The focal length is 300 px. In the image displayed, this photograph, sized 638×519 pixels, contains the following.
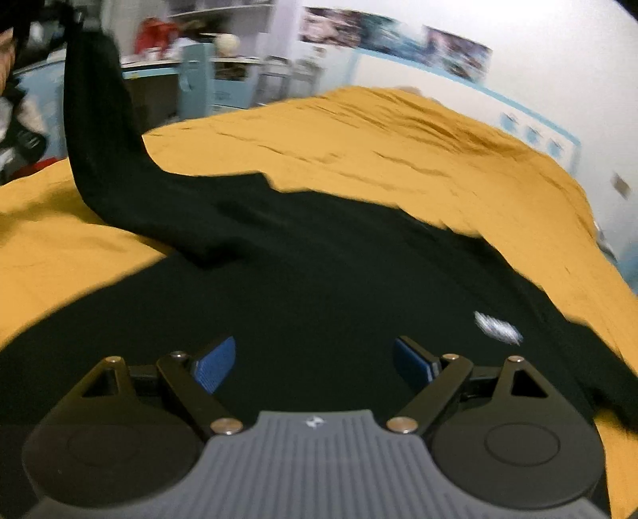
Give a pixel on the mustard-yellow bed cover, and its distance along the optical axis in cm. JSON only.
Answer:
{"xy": [359, 139], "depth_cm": 100.3}

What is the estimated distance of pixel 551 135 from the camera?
1394mm

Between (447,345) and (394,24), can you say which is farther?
(394,24)

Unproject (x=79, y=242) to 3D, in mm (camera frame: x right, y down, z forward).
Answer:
(-288, -32, 272)

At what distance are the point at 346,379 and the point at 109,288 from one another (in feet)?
0.72

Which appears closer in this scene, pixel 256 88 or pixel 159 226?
pixel 159 226

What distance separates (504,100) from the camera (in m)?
1.46

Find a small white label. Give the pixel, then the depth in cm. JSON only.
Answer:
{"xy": [498, 329], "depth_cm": 29.5}

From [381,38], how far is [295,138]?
1574mm

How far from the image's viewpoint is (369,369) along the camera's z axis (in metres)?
0.23

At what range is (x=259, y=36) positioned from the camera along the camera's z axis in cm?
172.5

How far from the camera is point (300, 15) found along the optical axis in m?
1.72

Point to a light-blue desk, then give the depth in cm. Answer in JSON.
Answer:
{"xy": [207, 76], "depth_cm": 103.7}

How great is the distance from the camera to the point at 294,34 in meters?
1.82

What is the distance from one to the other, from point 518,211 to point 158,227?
1.01 meters

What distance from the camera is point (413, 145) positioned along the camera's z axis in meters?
1.17

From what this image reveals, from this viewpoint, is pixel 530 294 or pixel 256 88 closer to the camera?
pixel 530 294

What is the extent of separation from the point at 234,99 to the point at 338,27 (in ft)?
3.19

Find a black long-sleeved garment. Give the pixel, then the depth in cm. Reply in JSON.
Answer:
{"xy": [319, 279], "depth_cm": 28.6}

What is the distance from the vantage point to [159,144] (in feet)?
1.90

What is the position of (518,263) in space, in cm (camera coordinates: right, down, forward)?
(40.7, -1.1, 50.2)
